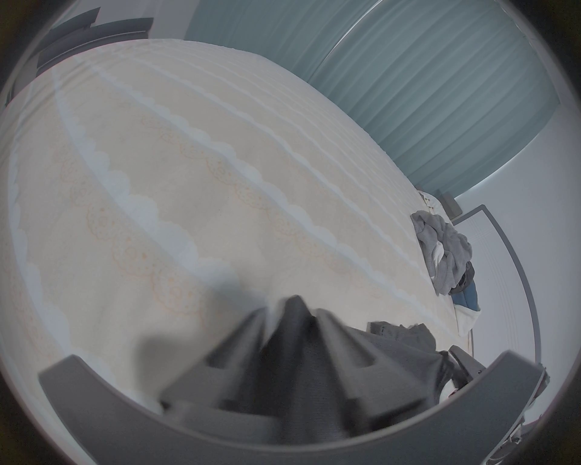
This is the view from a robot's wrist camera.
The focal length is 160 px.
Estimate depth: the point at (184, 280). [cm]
6.5cm

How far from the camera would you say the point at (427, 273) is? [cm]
26.4cm

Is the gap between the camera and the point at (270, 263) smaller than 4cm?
no

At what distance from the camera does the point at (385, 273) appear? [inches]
6.4in

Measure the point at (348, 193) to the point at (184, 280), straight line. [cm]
19.9cm

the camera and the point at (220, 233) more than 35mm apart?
yes

